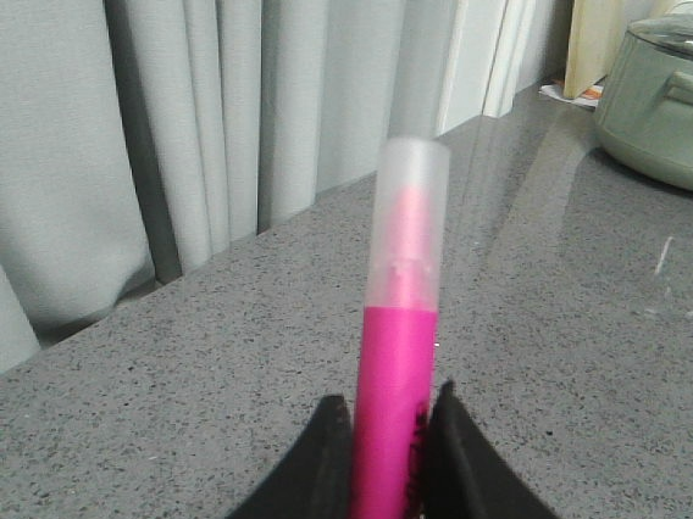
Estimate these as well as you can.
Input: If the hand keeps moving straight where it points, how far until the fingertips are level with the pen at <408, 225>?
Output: 1.4 centimeters
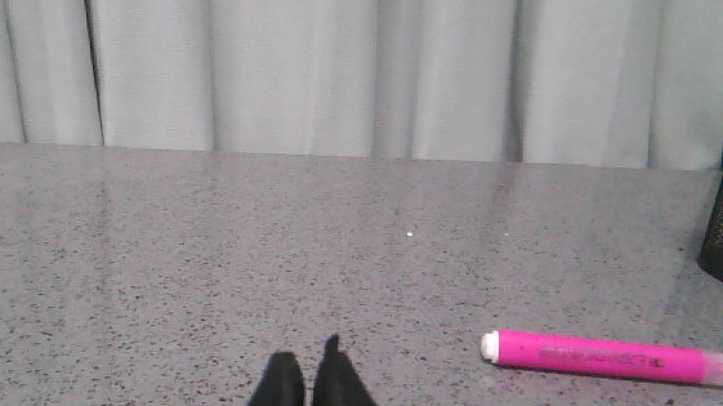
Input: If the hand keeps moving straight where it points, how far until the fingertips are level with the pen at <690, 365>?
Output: 14.9 centimeters
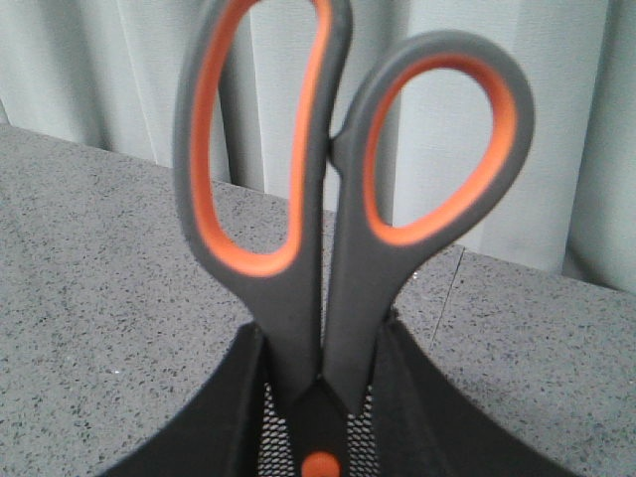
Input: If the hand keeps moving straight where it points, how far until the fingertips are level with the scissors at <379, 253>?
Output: 1.0 centimeters
